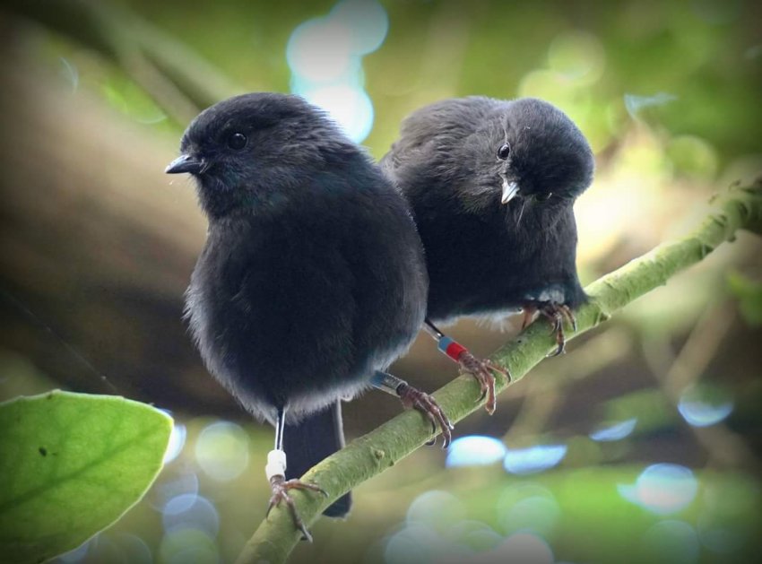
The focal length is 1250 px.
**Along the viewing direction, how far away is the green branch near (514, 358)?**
12.1 in

